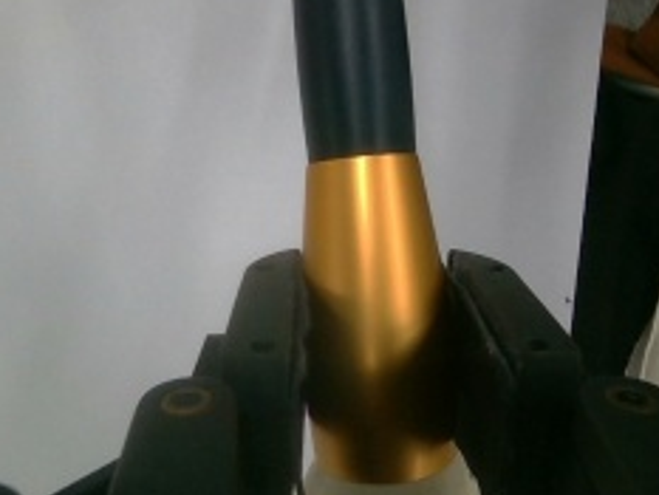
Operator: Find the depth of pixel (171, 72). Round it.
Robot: 22 cm
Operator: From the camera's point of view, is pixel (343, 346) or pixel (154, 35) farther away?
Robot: Pixel (154, 35)
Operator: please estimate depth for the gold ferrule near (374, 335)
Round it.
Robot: 8 cm
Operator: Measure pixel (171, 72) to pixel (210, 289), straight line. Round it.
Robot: 8 cm
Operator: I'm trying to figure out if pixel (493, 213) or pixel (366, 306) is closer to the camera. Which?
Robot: Pixel (366, 306)
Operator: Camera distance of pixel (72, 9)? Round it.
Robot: 22 cm
